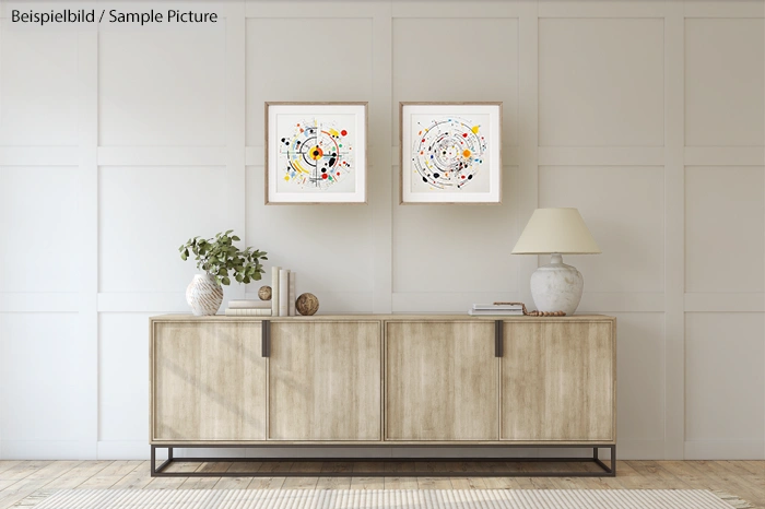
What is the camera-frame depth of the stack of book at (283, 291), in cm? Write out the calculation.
Opposite edges: (283, 268), (283, 316)
True size parallel to the image plane ~ 23.4 cm
Size in pixels = 316 - 268 = 48 px
Focal length ~ 660 px
Depth = focal length * true size / size in pixels = 660 * 23.4 / 48 = 321.7 cm
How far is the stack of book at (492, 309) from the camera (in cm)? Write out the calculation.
Opposite edges: (469, 309), (523, 310)
True size parallel to the image plane ~ 26.9 cm
Size in pixels = sqrt((523 - 469)**2 + (310 - 309)**2) = 54 px
Depth = focal length * true size / size in pixels = 660 * 26.9 / 54 = 328.8 cm
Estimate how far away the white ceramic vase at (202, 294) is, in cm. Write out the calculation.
Opposite edges: (204, 273), (204, 316)
True size parallel to the image plane ~ 21.4 cm
Size in pixels = 316 - 273 = 43 px
Depth = focal length * true size / size in pixels = 660 * 21.4 / 43 = 328.5 cm
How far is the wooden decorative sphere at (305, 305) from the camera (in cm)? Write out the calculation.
Opposite edges: (295, 304), (319, 304)
True size parallel to the image plane ~ 12.2 cm
Size in pixels = 319 - 295 = 24 px
Depth = focal length * true size / size in pixels = 660 * 12.2 / 24 = 335.5 cm
